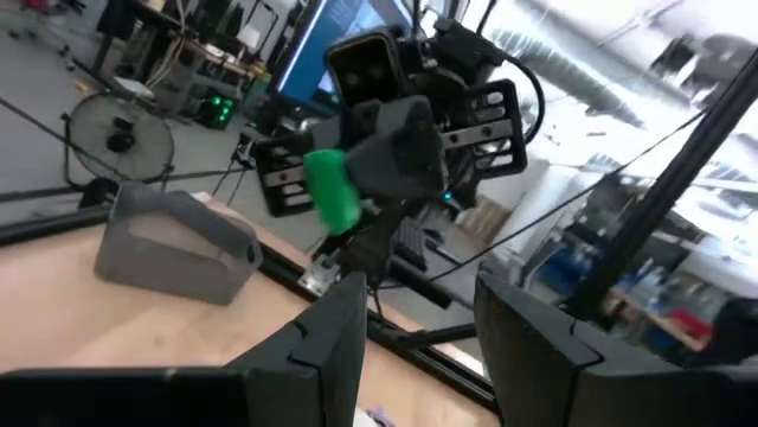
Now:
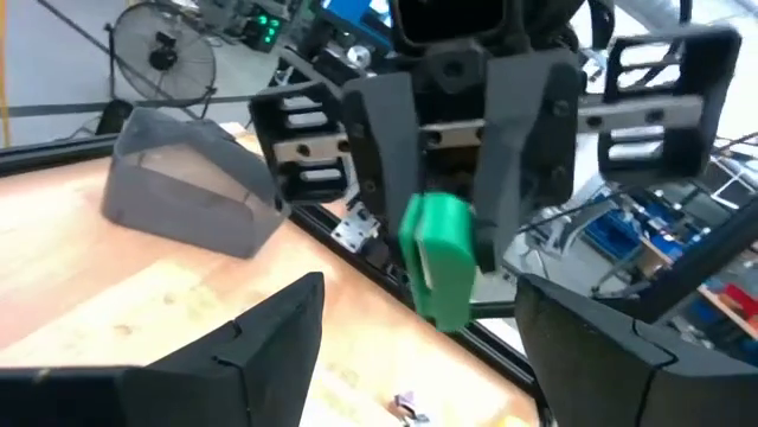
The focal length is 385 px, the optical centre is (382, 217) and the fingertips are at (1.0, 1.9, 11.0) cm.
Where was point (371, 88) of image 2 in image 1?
[318, 131]
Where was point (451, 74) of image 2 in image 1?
[366, 118]
